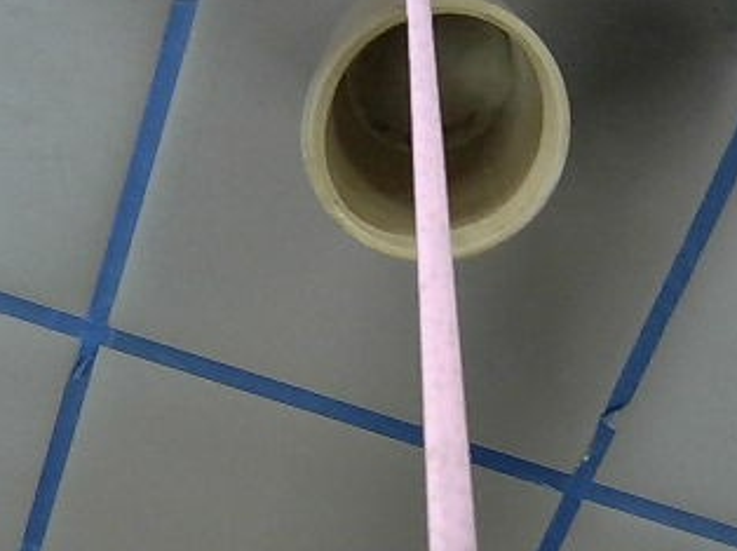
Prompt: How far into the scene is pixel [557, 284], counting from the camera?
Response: 0.465 m

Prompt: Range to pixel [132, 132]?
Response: 0.460 m

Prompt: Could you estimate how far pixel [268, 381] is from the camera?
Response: 0.493 m

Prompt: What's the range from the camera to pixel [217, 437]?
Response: 0.509 m

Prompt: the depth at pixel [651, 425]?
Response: 0.490 m

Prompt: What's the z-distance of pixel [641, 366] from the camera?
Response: 0.478 m

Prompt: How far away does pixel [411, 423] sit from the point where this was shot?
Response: 0.497 m

